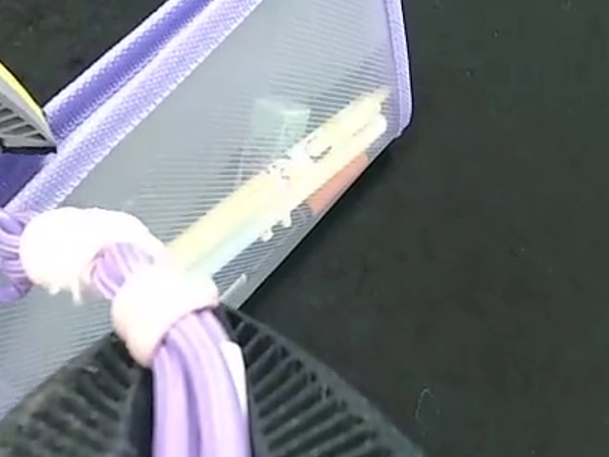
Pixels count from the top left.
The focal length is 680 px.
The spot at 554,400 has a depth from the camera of 0.32 m.
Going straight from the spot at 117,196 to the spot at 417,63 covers 0.19 m.
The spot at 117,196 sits 0.19 m from the camera.
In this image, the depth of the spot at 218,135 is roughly 0.22 m.
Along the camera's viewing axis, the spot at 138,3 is 0.29 m out.
